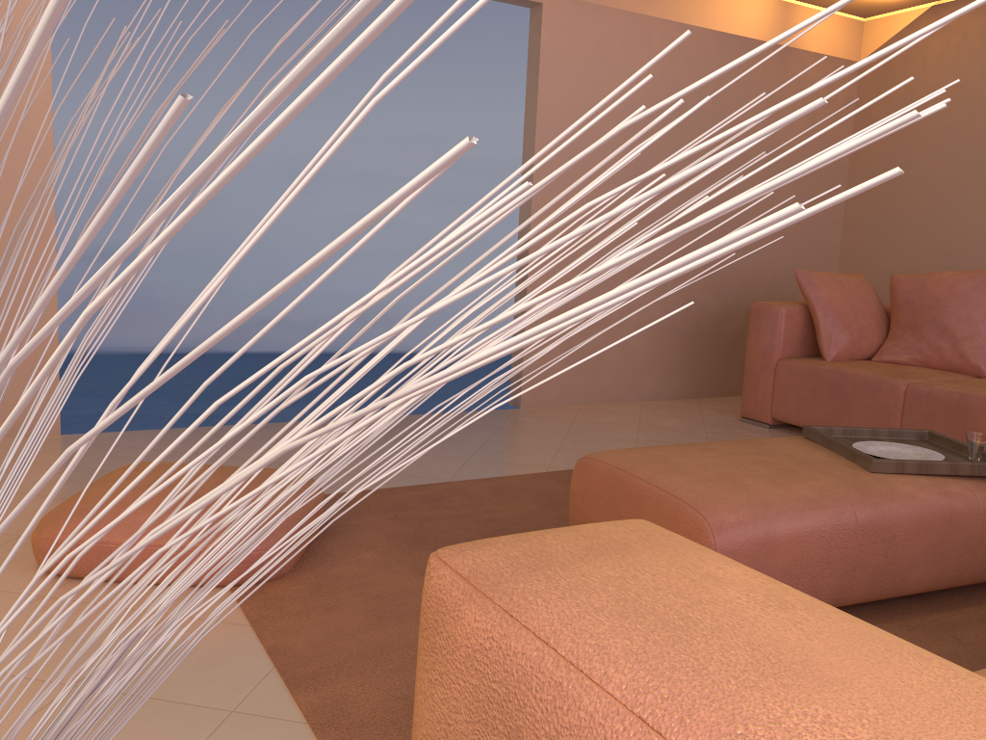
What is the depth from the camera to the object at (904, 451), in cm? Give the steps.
Edges: (853, 447), (943, 454)
Real size parallel to the image plane ≈ 25.7 cm
Size in the image = sqrt((943 - 853)^2 + (454 - 447)^2) = 90 px
Focal length ≈ 850 px
Depth = focal length * real size / size in the image = 850 * 25.7 / 90 = 242.7 cm
